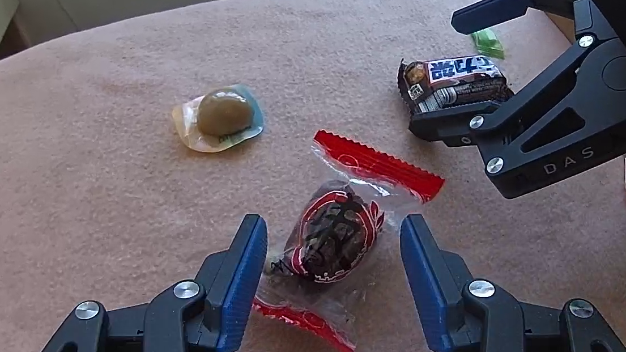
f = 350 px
After a quarter turn to the left, which edge would the pink cloth at column 43, row 185 be closer to, the top or bottom?
=> bottom
If you stood behind the camera looking the way it points, which hand would be on the side of the pink cloth at column 43, row 185: right or left?
=> left
